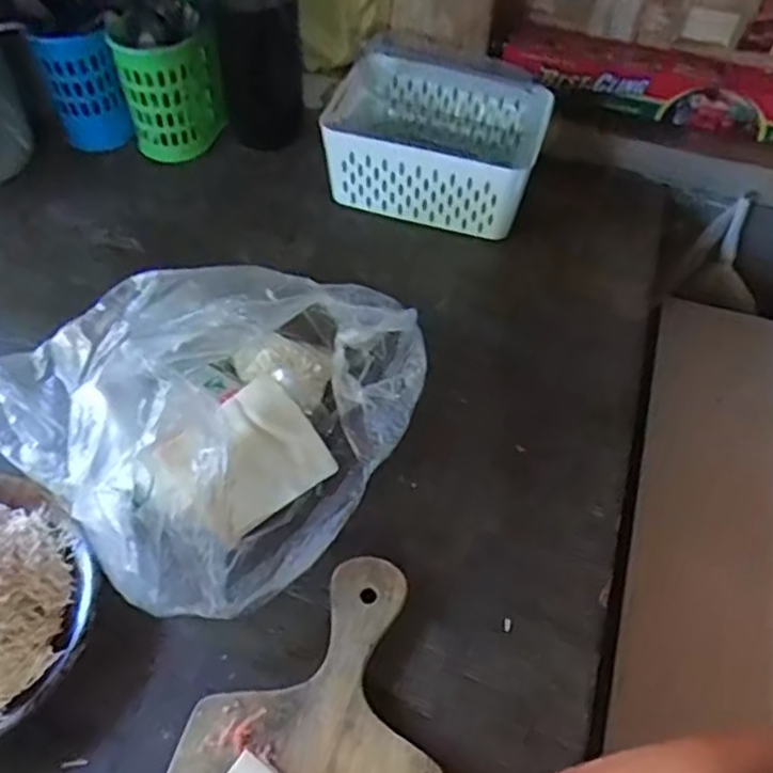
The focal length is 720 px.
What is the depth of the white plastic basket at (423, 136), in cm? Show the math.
Edges: (323, 109), (534, 166)
Actual span ≈ 22.0 cm
Span in the image = √((534 - 323)² + (166 - 109)²) = 219 px
Depth = focal length · actual span / span in the image = 720 · 22.0 / 219 = 72.3 cm
